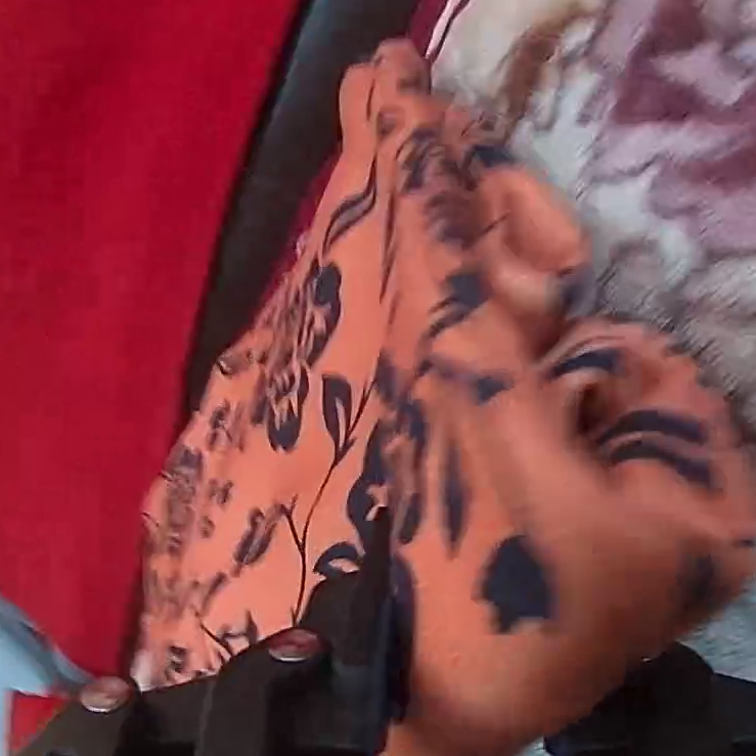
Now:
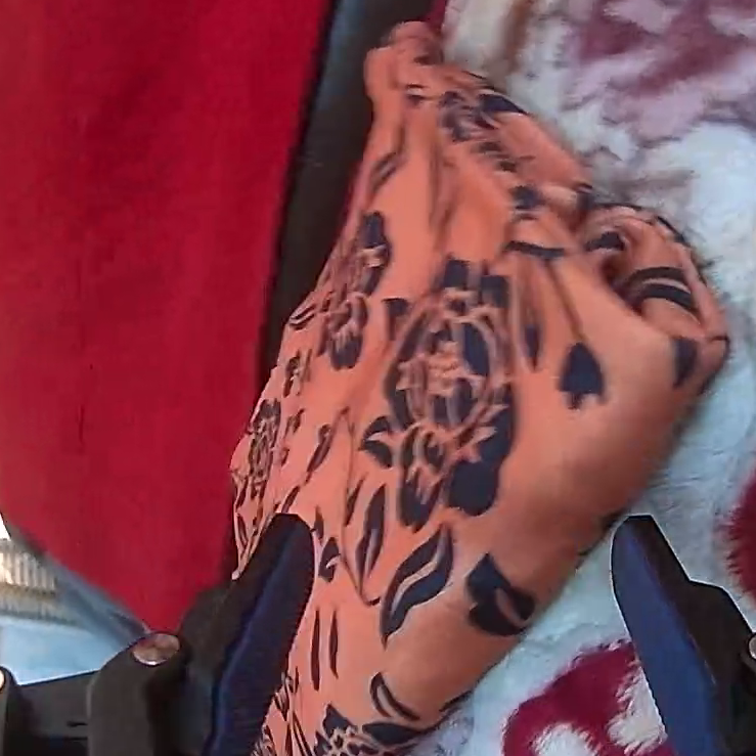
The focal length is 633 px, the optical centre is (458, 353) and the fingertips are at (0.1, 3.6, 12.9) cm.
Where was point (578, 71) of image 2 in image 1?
[612, 134]
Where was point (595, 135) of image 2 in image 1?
[638, 225]
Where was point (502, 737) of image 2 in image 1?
out of view
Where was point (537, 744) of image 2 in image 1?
out of view
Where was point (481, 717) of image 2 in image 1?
out of view
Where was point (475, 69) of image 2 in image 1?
[467, 106]
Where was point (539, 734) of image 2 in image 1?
out of view
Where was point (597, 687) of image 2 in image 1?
out of view
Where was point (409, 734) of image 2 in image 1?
out of view
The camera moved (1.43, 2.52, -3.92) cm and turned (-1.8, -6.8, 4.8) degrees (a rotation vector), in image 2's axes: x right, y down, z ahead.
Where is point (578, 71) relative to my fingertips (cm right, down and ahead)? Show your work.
In image 1: (612, 134)
Lens distortion: large, but it mostly cancels out here
Without the rotation = (612, 134) rotated by (1.8, 6.8, -4.8) degrees = (676, 87)
Disparity in x = 676 - 578 = 98 px
Pixels from centre = 676 - 458 = 218 px
Depth = (focal length * move right - pixels from centre * move ahead) / disparity = (633 * 1.43 - 218 * (-3.92)) / 98 = (905.19 - (-854.56)) / 98 = 1759.75 / 98 = 18.0 cm
Right of the camera: about 3.7 cm
Down from the camera: about -8.8 cm
From the fingertips = (right, down, depth) - fingertips = (3.7, -8.8, 18.0) - (0.1, 3.6, 12.9) = (3.6, -12.4, 5.1) cm
Between the fingers? no
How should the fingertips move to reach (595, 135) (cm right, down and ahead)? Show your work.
In image 1: (638, 225)
Lens distortion: large, but it mostly cancels out here
Without the rotation = (638, 225) rotated by (1.8, 6.8, -4.8) degrees = (711, 180)
Disparity in x = 711 - 595 = 116 px
Pixels from centre = 711 - 458 = 253 px
Depth = (focal length * move right - pixels from centre * move ahead) / disparity = (633 * 1.43 - 253 * (-3.92)) / 116 = (905.19 - (-991.76)) / 116 = 1896.95 / 116 = 16.4 cm
Right of the camera: about 3.8 cm
Down from the camera: about -6.0 cm
From the fingertips = (right, down, depth) - fingertips = (3.8, -6.0, 16.4) - (0.1, 3.6, 12.9) = (3.7, -9.6, 3.5) cm
Between the fingers? no
